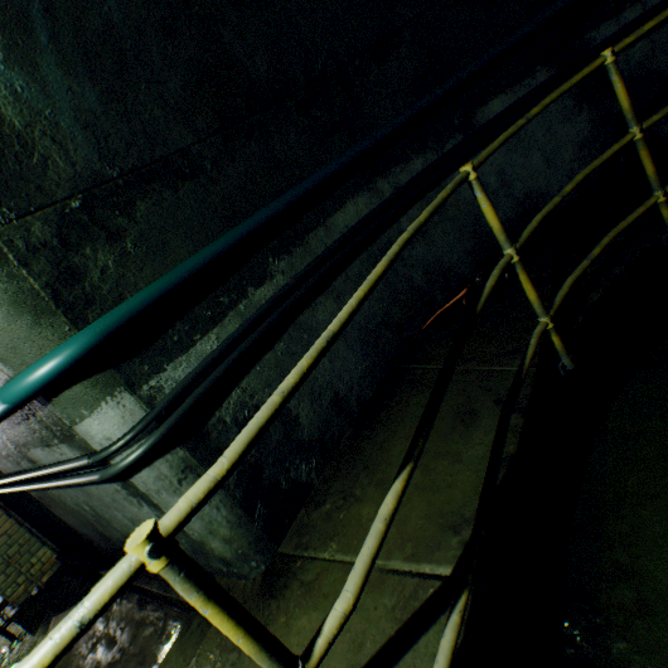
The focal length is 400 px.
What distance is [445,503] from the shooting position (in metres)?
2.04

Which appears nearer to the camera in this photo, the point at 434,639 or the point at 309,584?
the point at 434,639

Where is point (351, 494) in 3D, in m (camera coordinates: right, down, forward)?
(0.10, 0.99, 2.50)

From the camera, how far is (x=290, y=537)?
98.5 inches

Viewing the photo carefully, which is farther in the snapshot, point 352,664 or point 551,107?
point 551,107

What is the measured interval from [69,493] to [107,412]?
5.29 feet

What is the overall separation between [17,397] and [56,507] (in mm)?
2566

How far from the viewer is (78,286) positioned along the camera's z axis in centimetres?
197

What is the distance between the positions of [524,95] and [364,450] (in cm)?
353

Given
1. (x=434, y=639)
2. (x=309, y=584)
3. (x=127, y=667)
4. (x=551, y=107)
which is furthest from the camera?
(x=551, y=107)

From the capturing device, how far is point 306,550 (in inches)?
91.7

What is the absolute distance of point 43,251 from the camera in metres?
1.87

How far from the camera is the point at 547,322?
7.60 ft

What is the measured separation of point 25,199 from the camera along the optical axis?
1.83m

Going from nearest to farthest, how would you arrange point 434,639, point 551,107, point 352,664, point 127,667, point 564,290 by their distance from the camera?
point 434,639, point 352,664, point 564,290, point 127,667, point 551,107

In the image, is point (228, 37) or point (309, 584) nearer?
point (309, 584)

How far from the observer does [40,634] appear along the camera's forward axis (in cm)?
497

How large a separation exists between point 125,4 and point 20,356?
188cm

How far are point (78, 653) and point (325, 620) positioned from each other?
4.84m

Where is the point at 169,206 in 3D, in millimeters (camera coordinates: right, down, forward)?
(-998, -777, 2416)

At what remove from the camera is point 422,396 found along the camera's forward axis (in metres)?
2.91

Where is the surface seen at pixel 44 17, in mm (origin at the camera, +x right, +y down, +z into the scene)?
(-1329, -1458, 1813)

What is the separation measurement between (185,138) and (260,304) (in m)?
1.14
